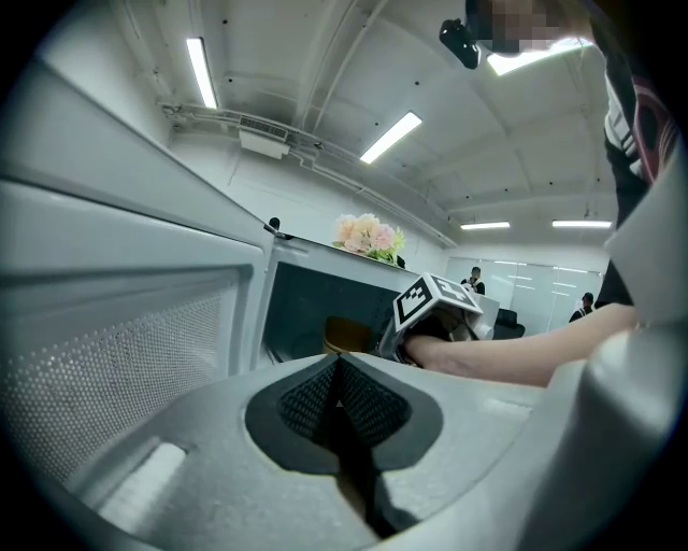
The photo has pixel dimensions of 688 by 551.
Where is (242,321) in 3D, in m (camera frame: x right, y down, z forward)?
(-0.094, 0.044, 0.135)

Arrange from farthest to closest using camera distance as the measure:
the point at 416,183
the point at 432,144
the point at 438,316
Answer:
the point at 416,183
the point at 432,144
the point at 438,316

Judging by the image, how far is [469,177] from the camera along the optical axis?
2.841 metres

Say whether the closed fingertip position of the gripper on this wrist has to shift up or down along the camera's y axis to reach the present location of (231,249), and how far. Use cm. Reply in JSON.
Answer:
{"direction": "up", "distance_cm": 6.9}

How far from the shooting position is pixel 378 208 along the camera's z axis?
398.5cm

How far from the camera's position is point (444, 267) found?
509.2cm

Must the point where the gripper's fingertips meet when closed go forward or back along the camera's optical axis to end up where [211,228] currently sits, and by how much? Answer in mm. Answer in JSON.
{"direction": "back", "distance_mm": 42}

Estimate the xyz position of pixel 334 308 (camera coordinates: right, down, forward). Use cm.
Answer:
(-2.4, 10.5, 48.6)

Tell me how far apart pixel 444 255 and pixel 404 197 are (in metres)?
2.656

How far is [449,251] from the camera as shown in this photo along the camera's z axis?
4.974 m

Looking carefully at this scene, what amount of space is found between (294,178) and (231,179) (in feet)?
4.428

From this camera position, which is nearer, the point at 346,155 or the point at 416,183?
the point at 346,155

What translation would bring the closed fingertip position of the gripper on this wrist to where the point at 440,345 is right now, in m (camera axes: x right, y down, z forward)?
(0.102, 0.028, 0.048)

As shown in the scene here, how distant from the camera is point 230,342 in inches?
5.15

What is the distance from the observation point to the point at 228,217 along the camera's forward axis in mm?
79

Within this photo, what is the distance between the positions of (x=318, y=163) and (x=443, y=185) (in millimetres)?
3135

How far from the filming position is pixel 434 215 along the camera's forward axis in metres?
4.197

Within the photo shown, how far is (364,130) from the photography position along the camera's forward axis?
2566mm

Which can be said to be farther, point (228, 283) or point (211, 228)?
point (228, 283)

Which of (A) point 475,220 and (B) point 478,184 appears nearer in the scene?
(B) point 478,184

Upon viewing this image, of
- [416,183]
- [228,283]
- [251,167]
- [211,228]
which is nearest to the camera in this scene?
[211,228]

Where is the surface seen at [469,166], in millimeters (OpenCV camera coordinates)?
(2694, -2298, 2560)

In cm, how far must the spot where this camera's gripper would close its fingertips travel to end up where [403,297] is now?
13.6

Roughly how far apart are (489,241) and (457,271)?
136.8cm

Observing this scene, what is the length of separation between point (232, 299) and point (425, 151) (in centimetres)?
403.6

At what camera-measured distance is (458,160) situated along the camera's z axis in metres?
2.558

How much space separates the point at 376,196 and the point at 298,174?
184.0 centimetres
